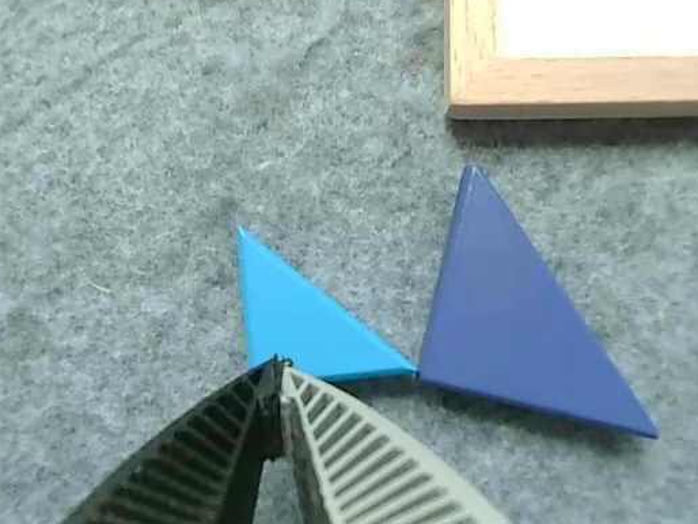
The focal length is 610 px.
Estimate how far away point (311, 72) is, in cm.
13.9
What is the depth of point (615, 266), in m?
0.131
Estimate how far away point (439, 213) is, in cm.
13.5
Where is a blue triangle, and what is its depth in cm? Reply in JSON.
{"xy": [508, 338], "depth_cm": 12.2}
